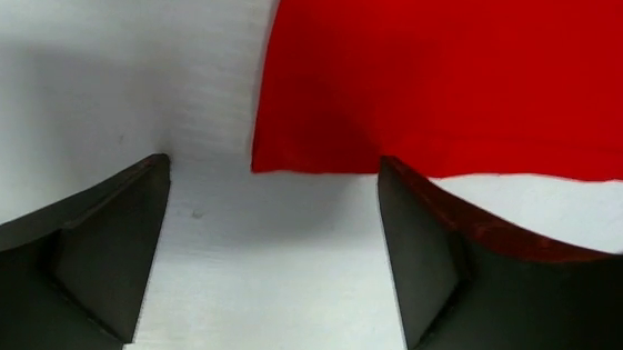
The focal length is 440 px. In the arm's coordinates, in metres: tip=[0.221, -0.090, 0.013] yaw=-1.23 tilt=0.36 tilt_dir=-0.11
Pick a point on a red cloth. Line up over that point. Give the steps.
Red cloth: pixel (462, 28)
Where the gripper would land: (270, 158)
Error right in the picture ≈ 0.061 m
Error up in the picture ≈ 0.044 m
Picture right, in the arm's axes = (cos(yaw), sin(yaw)) = (cos(-1.23), sin(-1.23)) = (0.334, -0.942)
Picture up, in the arm's axes = (-sin(yaw), cos(yaw)) = (0.942, 0.334)
Move = error right × picture right + error up × picture up = 0.061 × (0.334, -0.942) + 0.044 × (0.942, 0.334) = (0.062, -0.043) m
Goal = tip + move = (0.221, -0.090) + (0.062, -0.043) = (0.283, -0.133) m
Length of the move = √(0.062² + (-0.043)²) = 0.075 m
Lined up before moving (within 0.02 m)? 0.075 ≥ 0.02, so no
